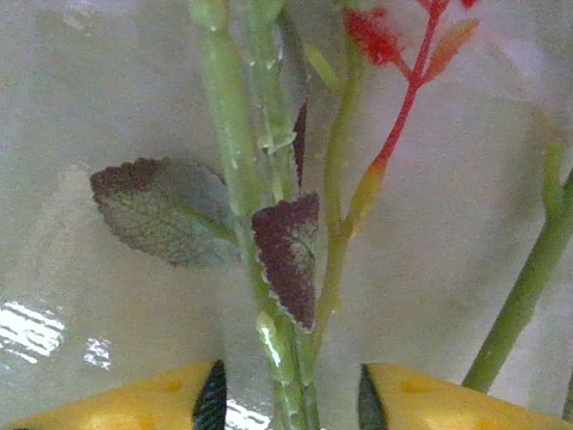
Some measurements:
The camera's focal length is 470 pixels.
Query: Quick one: depth of point (234, 277)?
Result: The depth is 8.8 centimetres.
Query: Tell me if point (436, 305) is farther away than point (124, 104).
Result: yes
Query: I need to know if point (435, 216) is closer than 5 centimetres to the camera.
Result: no
Query: Point (91, 341) — depth?
Result: Roughly 9.0 centimetres.
